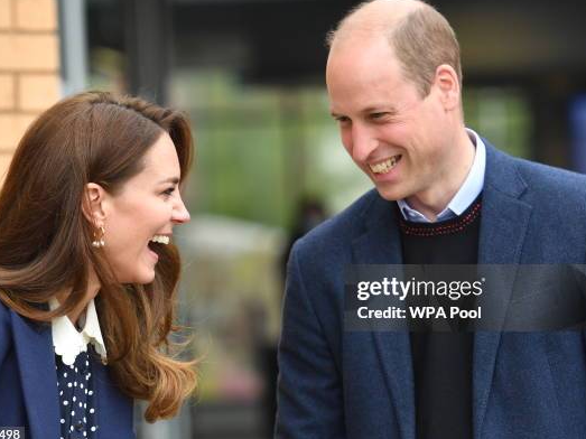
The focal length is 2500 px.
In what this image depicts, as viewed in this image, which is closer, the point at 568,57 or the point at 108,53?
the point at 108,53

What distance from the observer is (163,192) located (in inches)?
229

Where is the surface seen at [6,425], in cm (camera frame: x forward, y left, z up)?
(533, 61, -44)

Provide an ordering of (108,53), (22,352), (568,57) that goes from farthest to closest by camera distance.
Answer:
(568,57) > (108,53) > (22,352)

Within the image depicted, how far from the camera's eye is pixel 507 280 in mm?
5986

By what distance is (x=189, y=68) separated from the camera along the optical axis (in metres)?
22.9

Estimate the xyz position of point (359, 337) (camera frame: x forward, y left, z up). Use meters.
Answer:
(6.10, -0.16, -0.29)

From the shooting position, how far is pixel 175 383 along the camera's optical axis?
242 inches

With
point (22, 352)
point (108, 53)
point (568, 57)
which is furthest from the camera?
point (568, 57)

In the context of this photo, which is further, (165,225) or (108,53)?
(108,53)

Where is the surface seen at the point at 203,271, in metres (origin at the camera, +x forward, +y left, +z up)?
(25.96, 0.93, -0.54)

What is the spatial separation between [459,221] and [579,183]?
0.32 meters

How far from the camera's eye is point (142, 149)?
18.9 feet

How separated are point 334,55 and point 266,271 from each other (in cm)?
2001

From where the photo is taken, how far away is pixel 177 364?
627 centimetres

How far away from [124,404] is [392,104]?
95 centimetres

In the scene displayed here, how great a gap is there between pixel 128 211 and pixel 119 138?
0.17 meters

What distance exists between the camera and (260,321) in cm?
2508

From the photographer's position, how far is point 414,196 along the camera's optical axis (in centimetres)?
616

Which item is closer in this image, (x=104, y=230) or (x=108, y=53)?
(x=104, y=230)

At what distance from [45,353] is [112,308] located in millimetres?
501

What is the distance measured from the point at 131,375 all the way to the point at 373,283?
67cm

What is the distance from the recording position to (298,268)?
635cm
